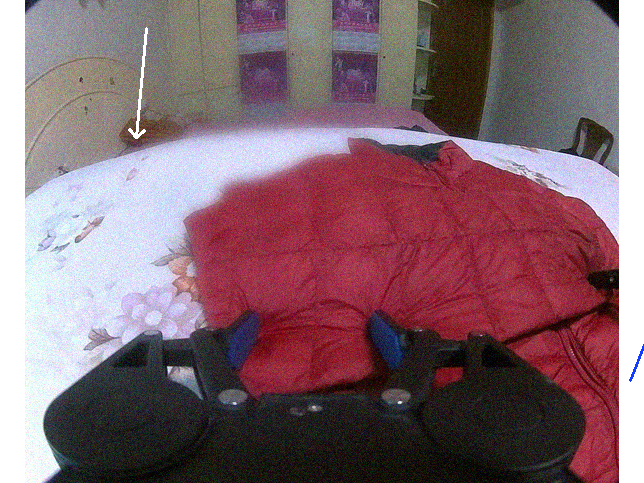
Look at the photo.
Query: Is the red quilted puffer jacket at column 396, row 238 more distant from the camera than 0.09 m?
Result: Yep
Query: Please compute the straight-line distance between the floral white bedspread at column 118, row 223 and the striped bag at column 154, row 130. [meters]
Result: 1.410 m
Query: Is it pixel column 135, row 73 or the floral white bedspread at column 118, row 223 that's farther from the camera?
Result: Pixel column 135, row 73
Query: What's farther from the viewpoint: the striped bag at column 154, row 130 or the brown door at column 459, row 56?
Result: The brown door
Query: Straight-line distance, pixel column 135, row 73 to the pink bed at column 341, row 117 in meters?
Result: 1.343 m
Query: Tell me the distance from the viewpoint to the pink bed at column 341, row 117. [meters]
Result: 1.507 m
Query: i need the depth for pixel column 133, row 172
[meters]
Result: 0.357 m
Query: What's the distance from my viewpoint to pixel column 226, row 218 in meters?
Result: 0.212 m
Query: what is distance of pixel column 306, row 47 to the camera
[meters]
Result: 1.754 m
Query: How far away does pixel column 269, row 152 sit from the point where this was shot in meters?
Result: 0.382 m
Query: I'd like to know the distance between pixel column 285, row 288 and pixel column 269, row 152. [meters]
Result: 0.275 m
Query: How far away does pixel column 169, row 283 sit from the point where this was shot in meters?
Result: 0.194 m
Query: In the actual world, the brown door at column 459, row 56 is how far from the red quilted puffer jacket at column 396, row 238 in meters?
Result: 3.159 m
